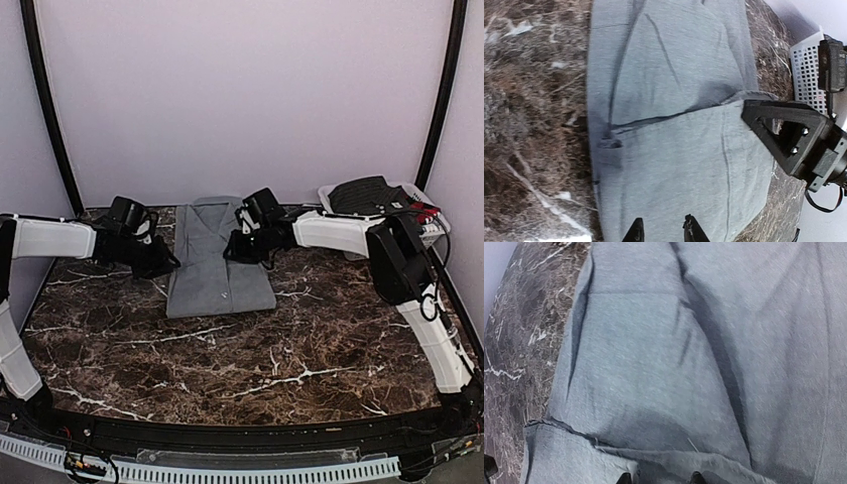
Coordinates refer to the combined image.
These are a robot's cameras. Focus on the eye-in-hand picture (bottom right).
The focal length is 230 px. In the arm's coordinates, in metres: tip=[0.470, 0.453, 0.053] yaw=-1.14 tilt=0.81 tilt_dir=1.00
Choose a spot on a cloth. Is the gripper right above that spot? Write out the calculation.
Cloth: at (719, 327)
Going straight down, the gripper lands at: (673, 475)
Error right in the picture ~ 0.023 m
Error up in the picture ~ 0.077 m
Picture right, in the arm's axes = (cos(yaw), sin(yaw)) = (cos(-1.14), sin(-1.14)) = (0.418, -0.909)
Picture up, in the arm's axes = (-sin(yaw), cos(yaw)) = (0.909, 0.418)
Move = error right * picture right + error up * picture up = 0.023 * (0.418, -0.909) + 0.077 * (0.909, 0.418) = (0.080, 0.011) m
New position = tip + move = (0.470, 0.453) + (0.080, 0.011) = (0.550, 0.464) m
Distance to move = sqrt(0.080**2 + 0.011**2) = 0.081 m
Lined up (within 0.02 m)? 0.081 >= 0.02, so no
